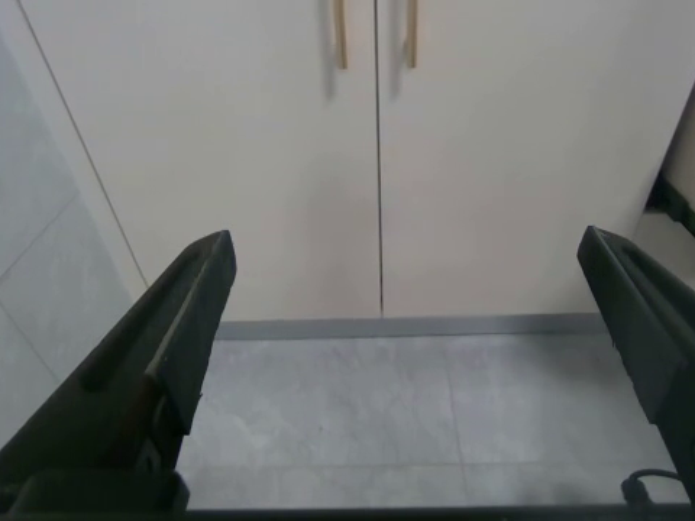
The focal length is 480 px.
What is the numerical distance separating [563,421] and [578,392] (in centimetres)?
7.5

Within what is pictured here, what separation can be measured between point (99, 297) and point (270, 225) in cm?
30.1

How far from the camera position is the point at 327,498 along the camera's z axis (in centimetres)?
76.7

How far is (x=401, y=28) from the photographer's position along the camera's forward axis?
56.1cm

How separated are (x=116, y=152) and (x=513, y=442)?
79.3 cm

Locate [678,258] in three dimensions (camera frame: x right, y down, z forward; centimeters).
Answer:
(56.5, -0.4, 76.9)

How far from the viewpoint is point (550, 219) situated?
731 millimetres

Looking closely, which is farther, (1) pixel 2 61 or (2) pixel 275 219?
(2) pixel 275 219

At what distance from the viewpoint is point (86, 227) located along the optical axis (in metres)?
0.748

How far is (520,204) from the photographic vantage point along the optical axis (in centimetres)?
71.7

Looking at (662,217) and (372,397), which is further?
(372,397)

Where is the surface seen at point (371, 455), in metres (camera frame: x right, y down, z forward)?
(0.042, 0.343, 0.824)

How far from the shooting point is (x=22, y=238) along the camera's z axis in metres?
0.623

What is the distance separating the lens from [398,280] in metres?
0.832

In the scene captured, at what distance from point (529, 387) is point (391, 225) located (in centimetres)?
43.8

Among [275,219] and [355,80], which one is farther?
[275,219]

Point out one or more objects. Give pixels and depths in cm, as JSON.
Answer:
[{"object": "cupboard doors", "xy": [493, 146], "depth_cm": 65.6}, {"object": "floor", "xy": [391, 404], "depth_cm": 89.3}]

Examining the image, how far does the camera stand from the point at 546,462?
78.5cm
